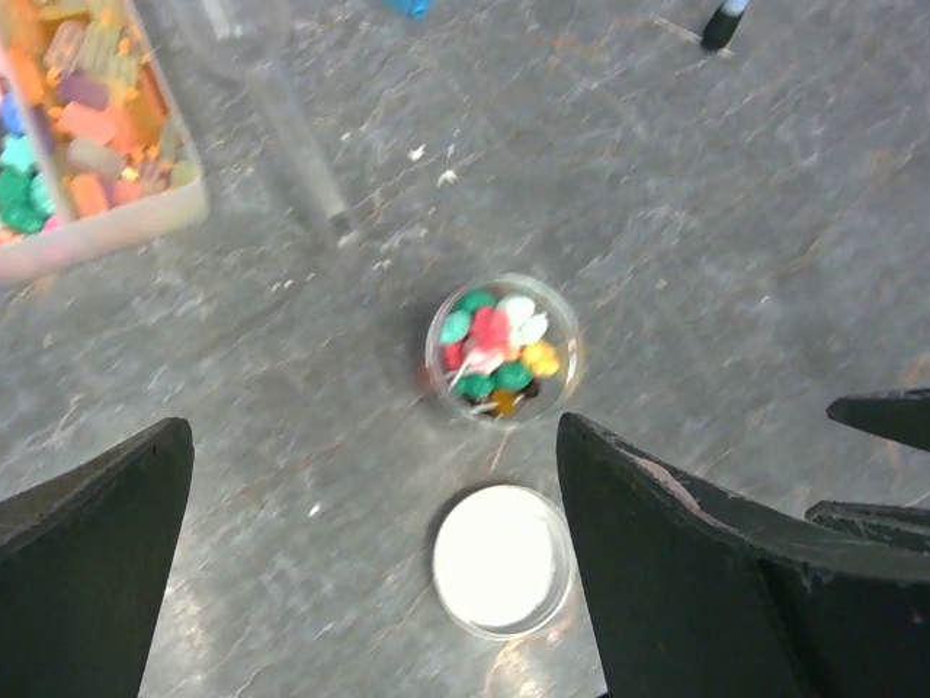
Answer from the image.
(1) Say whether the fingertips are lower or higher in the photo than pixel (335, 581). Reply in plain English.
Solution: The fingertips are higher in the photo.
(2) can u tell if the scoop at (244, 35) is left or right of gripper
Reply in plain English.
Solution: Left, as far as I can tell.
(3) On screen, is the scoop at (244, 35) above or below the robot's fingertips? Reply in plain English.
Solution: In the photo, the scoop at (244, 35) is above the robot's fingertips.
